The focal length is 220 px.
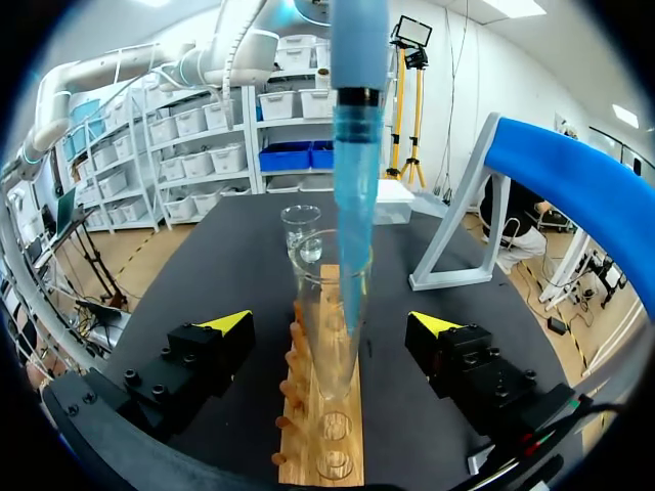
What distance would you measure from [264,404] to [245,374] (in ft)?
0.145

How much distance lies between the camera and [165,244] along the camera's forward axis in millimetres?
1721

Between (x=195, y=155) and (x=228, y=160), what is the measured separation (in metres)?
0.344

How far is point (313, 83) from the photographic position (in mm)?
1628

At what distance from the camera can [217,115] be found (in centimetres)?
141.6

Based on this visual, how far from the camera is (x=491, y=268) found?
0.300 m

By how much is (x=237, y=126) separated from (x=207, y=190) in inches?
34.29

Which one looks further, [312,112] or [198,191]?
[198,191]

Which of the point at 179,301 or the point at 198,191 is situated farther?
the point at 198,191

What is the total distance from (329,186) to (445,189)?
59.58 inches

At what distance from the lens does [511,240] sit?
1.083m

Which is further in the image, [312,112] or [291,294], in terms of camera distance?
[312,112]

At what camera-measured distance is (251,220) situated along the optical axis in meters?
0.505

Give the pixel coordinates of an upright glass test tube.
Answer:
(330, 339)

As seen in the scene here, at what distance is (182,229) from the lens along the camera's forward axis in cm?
196.9

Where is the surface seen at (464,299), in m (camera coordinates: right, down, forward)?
(0.210, 0.096, 0.286)

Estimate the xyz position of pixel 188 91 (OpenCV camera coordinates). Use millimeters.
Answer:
(-1249, -1289, 1243)

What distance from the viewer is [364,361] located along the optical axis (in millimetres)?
218
